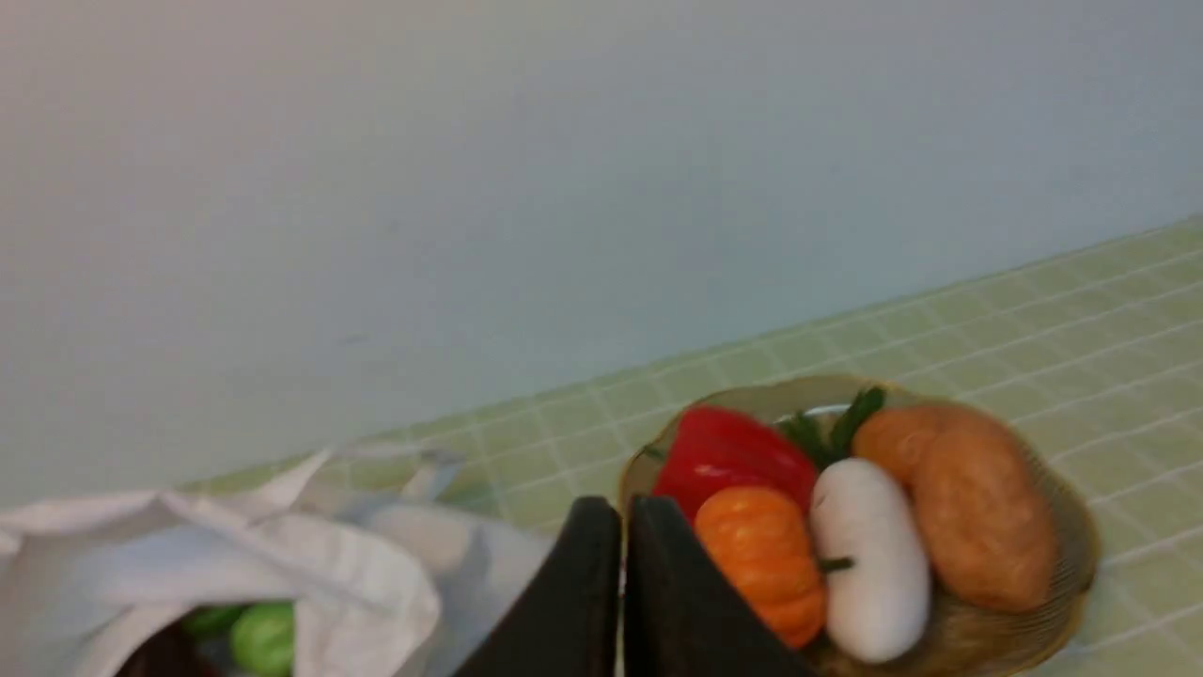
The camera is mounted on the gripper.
the brown potato located at 983,518 aperture needed: 0.061 m
length estimate for the brown potato located at 983,518: 0.098 m
